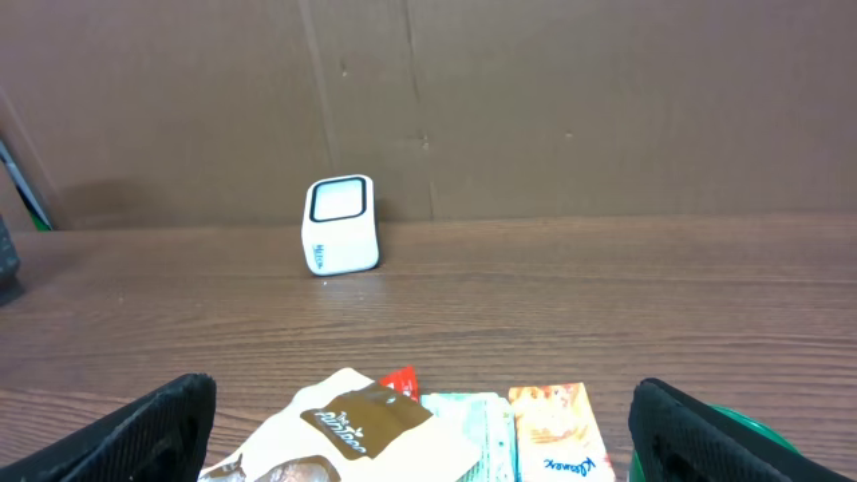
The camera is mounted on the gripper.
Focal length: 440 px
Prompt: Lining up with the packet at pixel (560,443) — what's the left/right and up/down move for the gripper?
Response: 0.080 m right; 0.147 m down

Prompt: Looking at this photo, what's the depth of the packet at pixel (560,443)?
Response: 0.258 m

